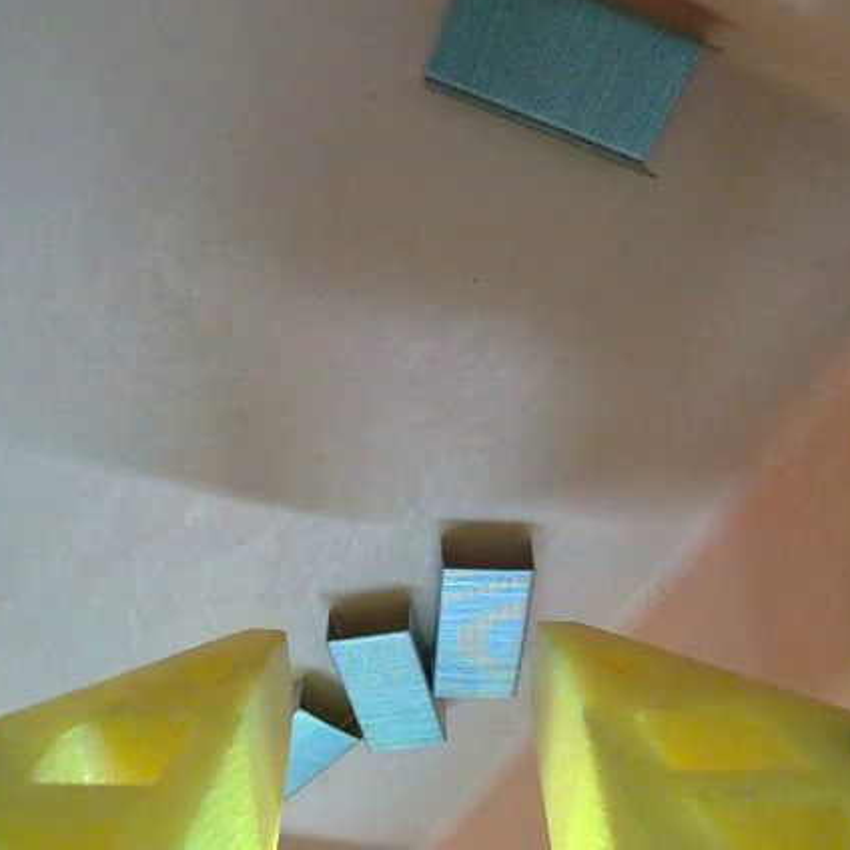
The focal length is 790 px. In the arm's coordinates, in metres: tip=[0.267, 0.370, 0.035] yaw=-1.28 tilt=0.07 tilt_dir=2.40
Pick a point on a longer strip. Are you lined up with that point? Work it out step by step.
Longer strip: pixel (562, 59)
Where the gripper would land: (416, 548)
Gap right in the picture ≈ 0.015 m
Gap up in the picture ≈ 0.064 m
Picture right, in the arm's axes = (cos(yaw), sin(yaw)) = (cos(-1.28), sin(-1.28)) = (0.287, -0.958)
Picture up, in the arm's axes = (-sin(yaw), cos(yaw)) = (0.958, 0.287)
Move = gap right × picture right + gap up × picture up = 0.015 × (0.287, -0.958) + 0.064 × (0.958, 0.287) = (0.066, 0.004) m
New position = tip + move = (0.267, 0.370) + (0.066, 0.004) = (0.333, 0.374) m
Length of the move = √(0.066² + 0.004²) = 0.066 m
Lined up (within 0.02 m)? 0.066 ≥ 0.02, so no
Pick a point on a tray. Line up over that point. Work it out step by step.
Tray: pixel (151, 289)
Where the gripper would land: (416, 548)
Gap right in the picture ≈ -0.030 m
Gap up in the picture ≈ 0.039 m
Picture right, in the arm's axes = (cos(yaw), sin(yaw)) = (cos(-1.28), sin(-1.28)) = (0.287, -0.958)
Picture up, in the arm's axes = (-sin(yaw), cos(yaw)) = (0.958, 0.287)
Move = gap right × picture right + gap up × picture up = -0.030 × (0.287, -0.958) + 0.039 × (0.958, 0.287) = (0.029, 0.040) m
New position = tip + move = (0.267, 0.370) + (0.029, 0.040) = (0.296, 0.410) m
Length of the move = √(0.029² + 0.040²) = 0.049 m
Lined up before the move (within 0.02 m)? 0.049 ≥ 0.02, so no
